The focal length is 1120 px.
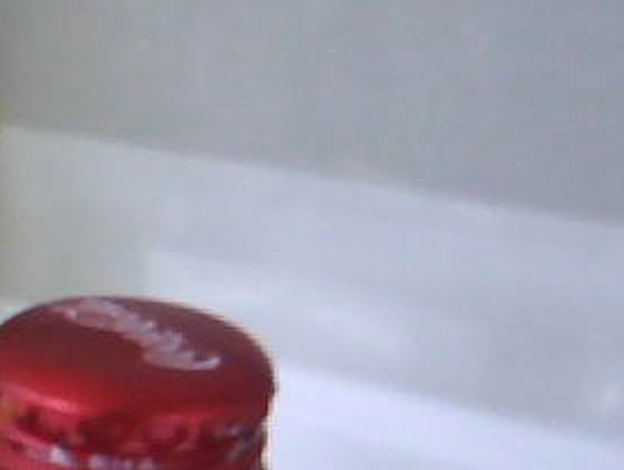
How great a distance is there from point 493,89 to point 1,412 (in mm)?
254

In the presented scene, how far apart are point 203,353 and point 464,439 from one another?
265 millimetres

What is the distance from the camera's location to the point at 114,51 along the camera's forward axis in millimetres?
364

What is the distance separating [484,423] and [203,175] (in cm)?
11.8

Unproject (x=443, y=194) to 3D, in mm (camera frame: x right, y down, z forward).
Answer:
(38, -12, 342)

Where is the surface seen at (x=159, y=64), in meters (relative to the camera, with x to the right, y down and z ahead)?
(-0.049, -0.055, 0.361)

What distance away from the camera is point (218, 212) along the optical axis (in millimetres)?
366

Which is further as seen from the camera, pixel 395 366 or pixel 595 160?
pixel 395 366

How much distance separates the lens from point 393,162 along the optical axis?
1.130 ft

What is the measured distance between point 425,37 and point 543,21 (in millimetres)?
32

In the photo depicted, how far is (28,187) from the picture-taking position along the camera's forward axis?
384mm

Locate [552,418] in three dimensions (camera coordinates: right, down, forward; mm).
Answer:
(72, 56, 346)

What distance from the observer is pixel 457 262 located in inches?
13.58

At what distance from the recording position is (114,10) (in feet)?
1.19

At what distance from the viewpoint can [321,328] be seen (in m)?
0.36

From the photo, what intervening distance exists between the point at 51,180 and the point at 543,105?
0.16 m

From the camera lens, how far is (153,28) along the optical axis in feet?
1.18

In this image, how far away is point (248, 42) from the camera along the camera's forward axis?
0.35 meters

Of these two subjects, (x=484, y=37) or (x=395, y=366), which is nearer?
(x=484, y=37)

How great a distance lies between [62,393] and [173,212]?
28.0 centimetres
